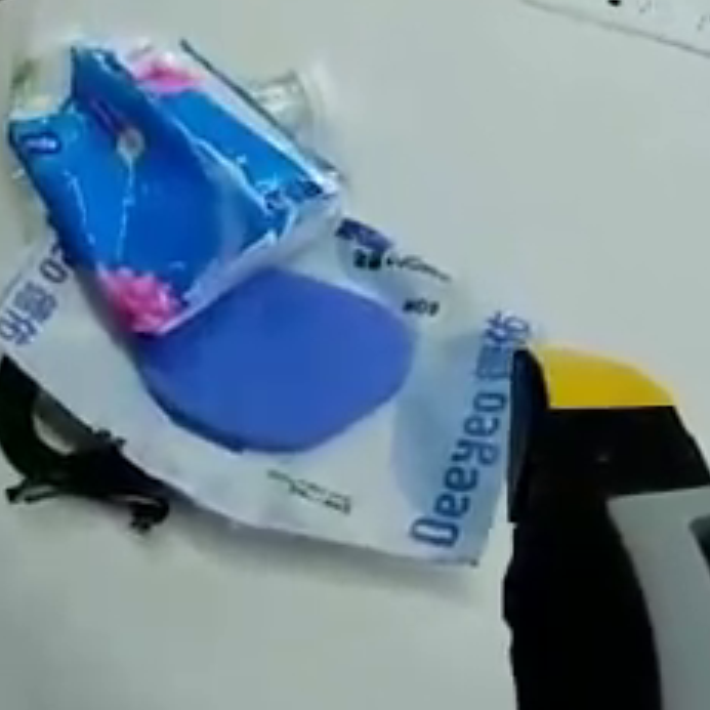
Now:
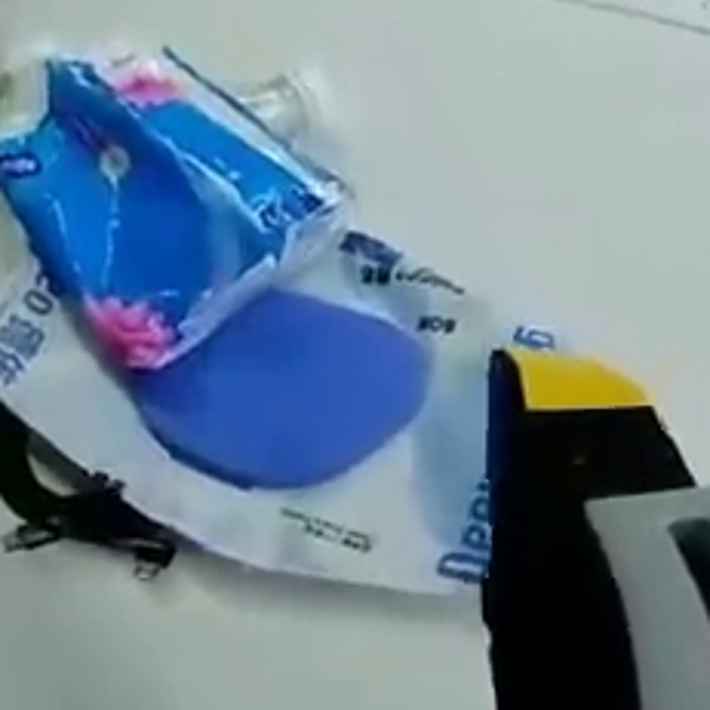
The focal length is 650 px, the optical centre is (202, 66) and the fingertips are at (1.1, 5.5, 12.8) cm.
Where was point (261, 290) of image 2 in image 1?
[261, 266]
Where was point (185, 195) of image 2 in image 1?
[196, 176]
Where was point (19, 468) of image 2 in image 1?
[25, 426]
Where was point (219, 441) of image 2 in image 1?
[215, 404]
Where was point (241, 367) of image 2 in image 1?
[239, 336]
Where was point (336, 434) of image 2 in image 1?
[323, 403]
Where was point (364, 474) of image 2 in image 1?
[347, 442]
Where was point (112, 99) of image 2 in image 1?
[132, 86]
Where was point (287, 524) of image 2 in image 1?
[274, 484]
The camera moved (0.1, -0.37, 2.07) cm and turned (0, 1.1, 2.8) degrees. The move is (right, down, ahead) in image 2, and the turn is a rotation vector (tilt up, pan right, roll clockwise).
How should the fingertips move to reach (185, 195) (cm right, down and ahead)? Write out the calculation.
Same point in image 1: (196, 176)
Lens distortion: small
Corrected for the turn = (196, 176) rotated by (0, -1.1, -2.8) degrees = (189, 176)
Parallax in y = 176 - 195 = -19 px
Pixels from centre = 176 - 66 = 110 px
Depth = (focal length * move down - pixels from centre * move ahead) / parallax = (650 * (-0.37) - 110 * 2.07) / (-19) = (-240.5 - 227.7) / (-19) = -468.2 / (-19) = 24.6 cm
Right of the camera = (x - centre x) * depth / focal length = (185 - 202) * 24.6 / 650 = -0.6 cm
Down from the camera = (y - centre y) * depth / focal length = (195 - 66) * 24.6 / 650 = 4.9 cm
Offset = (right, down, depth) - fingertips = (-0.6, 4.9, 24.6) - (1.1, 5.5, 12.8) = (-1.7, -0.6, 11.8) cm
Is that point where the fingertips would close? no
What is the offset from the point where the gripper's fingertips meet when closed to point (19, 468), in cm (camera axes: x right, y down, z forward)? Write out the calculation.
Same point in image 1: (25, 426)
Lens distortion: too large to triangulate
Depth ≈ 22.2 cm
Right of the camera ≈ -7.5 cm
Down from the camera ≈ 16.6 cm
Offset = (right, down, depth) - fingertips = (-7.5, 16.6, 22.2) - (1.1, 5.5, 12.8) = (-8.6, 11.1, 9.4) cm
Is that point where the fingertips would close? no
